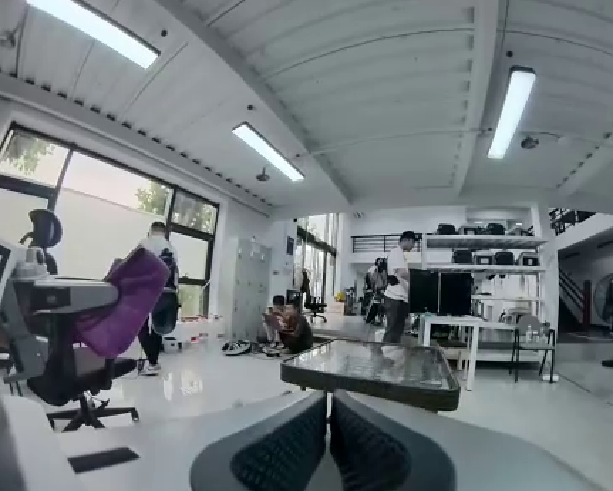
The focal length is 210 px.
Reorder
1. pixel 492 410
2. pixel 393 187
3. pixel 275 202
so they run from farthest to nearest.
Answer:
pixel 275 202 > pixel 393 187 > pixel 492 410

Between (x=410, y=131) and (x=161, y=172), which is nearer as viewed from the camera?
(x=410, y=131)

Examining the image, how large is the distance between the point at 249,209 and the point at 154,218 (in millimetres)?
1811

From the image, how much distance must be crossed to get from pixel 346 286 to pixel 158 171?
462.8 centimetres

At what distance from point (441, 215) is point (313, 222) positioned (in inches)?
119.72

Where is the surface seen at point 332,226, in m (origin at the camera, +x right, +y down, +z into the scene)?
(0.642, -0.479, 5.494)

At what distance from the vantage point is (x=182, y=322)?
2778 mm

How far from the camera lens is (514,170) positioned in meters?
2.35

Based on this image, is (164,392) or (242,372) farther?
(242,372)

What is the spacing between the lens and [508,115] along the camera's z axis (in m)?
1.32

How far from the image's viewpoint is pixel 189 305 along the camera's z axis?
356.7cm

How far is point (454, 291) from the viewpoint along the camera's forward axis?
1.97 metres

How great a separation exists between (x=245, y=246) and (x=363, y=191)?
7.737 feet

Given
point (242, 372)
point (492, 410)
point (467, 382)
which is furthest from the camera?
point (242, 372)

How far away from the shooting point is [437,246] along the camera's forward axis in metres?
3.05

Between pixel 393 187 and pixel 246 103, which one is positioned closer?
pixel 246 103

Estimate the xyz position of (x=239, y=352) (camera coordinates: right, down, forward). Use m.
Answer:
(-0.977, 1.457, 2.747)

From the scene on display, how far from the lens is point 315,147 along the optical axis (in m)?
2.87

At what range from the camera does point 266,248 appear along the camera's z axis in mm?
4158

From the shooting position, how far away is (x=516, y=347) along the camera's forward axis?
165.3 cm

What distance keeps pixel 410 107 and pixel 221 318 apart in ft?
12.51

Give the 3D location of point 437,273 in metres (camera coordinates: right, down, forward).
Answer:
(1.414, 0.271, 2.060)

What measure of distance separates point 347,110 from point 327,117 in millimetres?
248
